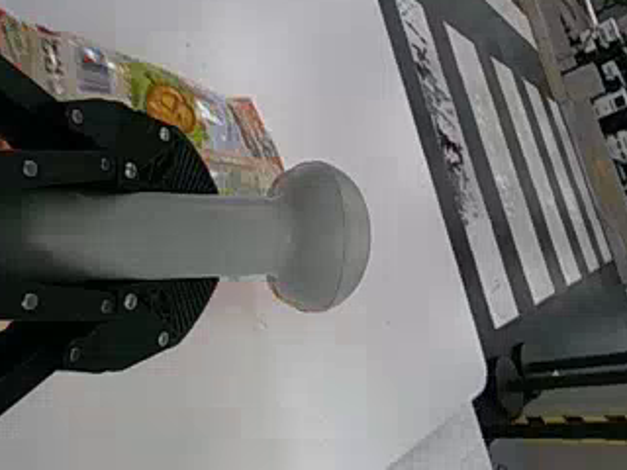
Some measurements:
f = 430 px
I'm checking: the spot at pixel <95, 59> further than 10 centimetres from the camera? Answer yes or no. Yes.
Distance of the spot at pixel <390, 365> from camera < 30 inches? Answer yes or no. Yes.
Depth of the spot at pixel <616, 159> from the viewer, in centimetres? 753.0 centimetres.
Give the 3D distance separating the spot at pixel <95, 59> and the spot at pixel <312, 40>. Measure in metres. 0.342 metres.
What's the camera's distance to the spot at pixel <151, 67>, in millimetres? 288 millimetres.
